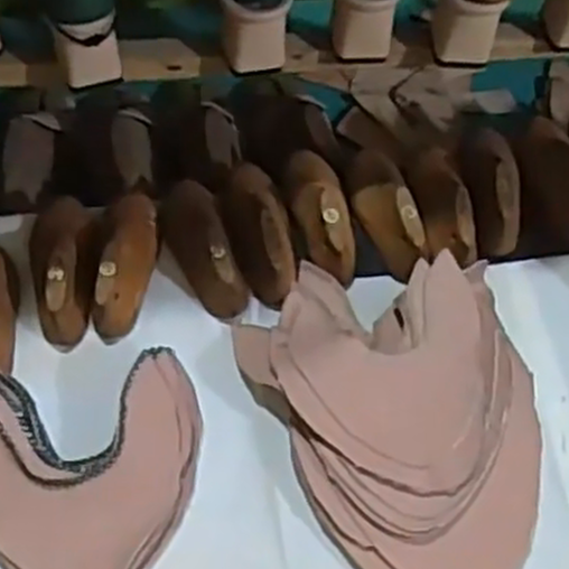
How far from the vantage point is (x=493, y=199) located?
74.3 cm

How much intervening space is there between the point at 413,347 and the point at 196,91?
18.18 inches

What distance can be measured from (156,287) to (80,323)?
2.87 inches

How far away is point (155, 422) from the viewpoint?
63.9 cm

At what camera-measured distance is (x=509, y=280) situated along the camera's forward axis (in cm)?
75.6

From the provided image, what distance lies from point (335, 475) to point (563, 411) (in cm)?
20.1

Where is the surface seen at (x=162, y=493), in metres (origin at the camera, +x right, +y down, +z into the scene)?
(-0.089, 0.153, 0.631)

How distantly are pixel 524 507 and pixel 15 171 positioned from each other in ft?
1.769

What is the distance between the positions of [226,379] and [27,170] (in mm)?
308

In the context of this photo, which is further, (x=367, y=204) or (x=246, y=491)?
(x=367, y=204)

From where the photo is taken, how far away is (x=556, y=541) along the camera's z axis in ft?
2.127

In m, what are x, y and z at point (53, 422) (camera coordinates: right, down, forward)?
(-0.181, 0.108, 0.675)

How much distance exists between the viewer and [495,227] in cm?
74.4

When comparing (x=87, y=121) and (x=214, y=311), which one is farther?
(x=87, y=121)

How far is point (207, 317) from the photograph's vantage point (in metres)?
0.727

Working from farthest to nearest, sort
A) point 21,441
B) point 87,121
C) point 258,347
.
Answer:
1. point 87,121
2. point 258,347
3. point 21,441

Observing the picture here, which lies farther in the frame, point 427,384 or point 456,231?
point 456,231

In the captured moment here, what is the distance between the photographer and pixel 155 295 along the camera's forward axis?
0.731m

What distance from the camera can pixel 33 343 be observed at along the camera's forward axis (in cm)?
71.0

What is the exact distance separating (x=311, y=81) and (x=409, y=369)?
1.609ft

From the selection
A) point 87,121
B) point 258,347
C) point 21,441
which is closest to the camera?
point 21,441

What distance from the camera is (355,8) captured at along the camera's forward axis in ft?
2.296

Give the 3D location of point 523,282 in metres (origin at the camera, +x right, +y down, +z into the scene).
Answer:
(0.205, -0.001, 0.755)
